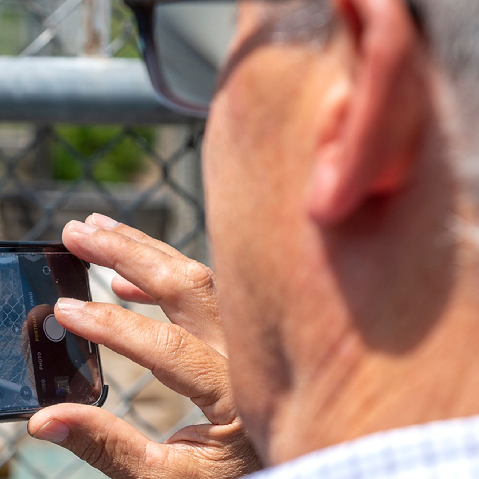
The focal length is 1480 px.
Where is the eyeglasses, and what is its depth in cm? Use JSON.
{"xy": [204, 24], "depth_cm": 57.2}
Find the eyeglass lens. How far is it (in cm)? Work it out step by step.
Position in the image: (192, 46)
Endpoints: (185, 104), (199, 1)
Apparent size = √((199 − 185)² + (104 − 1)²) = 104 px
Actual size ≈ 4.1 cm
Distance from the camera = focal length × actual size ÷ apparent size = 1480 × 4.1 ÷ 104 = 58.3 cm
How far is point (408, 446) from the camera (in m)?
0.486
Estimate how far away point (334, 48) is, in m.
0.498
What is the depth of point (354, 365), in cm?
51.3
